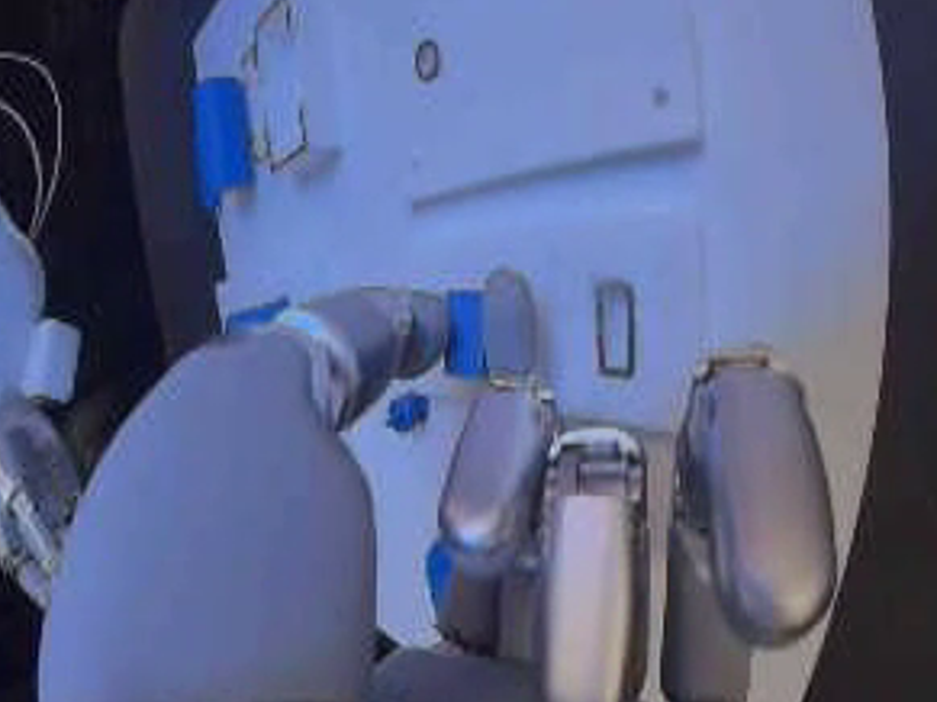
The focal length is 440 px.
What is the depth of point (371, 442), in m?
0.235
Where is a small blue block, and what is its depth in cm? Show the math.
Location: (220, 133)
Edge pixels: (217, 78), (226, 187)
Span in pixels = √((226 - 217)² + (187 - 78)²) = 109 px
Physical span ≈ 5.9 cm
Depth = focal length × physical span / span in pixels = 440 × 5.9 / 109 = 23.8 cm
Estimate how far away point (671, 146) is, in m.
0.098
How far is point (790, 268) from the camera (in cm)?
8.7
